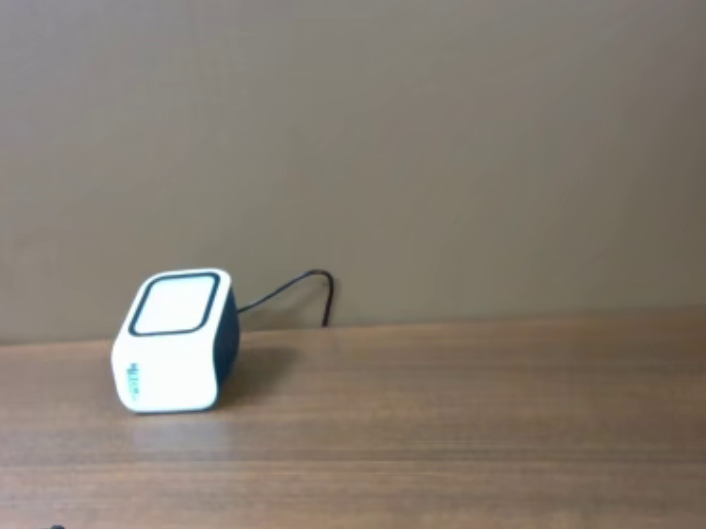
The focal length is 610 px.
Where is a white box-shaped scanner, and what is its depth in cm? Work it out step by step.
Pixel: (177, 337)
Opposite edges: (117, 340), (238, 340)
Apparent span = 238 - 117 = 121 px
True span ≈ 10.3 cm
Depth = focal length · true span / apparent span = 610 · 10.3 / 121 = 51.9 cm
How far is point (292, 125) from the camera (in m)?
0.56
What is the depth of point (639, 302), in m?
0.60
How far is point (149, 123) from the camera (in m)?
0.57
